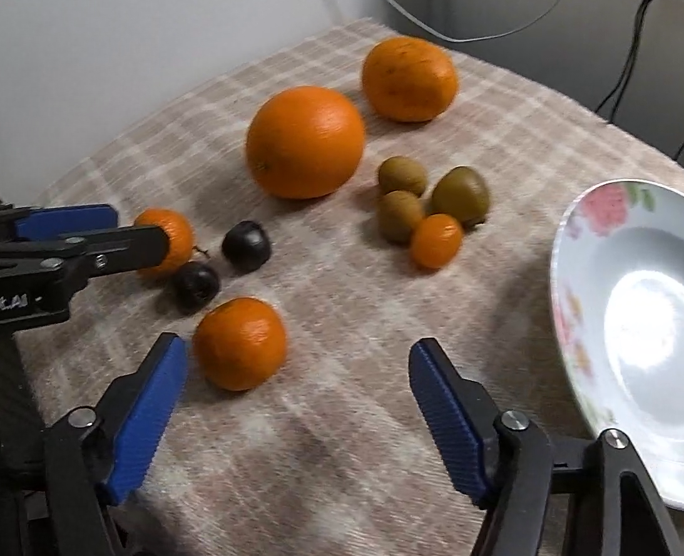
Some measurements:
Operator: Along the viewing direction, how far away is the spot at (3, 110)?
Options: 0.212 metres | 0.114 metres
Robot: 0.212 metres
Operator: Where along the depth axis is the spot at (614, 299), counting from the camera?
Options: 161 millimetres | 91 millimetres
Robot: 161 millimetres
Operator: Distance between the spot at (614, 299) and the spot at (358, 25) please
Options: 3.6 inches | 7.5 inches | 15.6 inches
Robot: 15.6 inches
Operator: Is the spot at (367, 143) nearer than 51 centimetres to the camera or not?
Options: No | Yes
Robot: Yes
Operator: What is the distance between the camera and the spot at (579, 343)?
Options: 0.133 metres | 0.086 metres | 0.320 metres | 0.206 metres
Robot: 0.133 metres
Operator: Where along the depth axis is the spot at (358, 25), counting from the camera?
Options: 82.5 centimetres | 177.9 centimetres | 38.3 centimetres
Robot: 38.3 centimetres
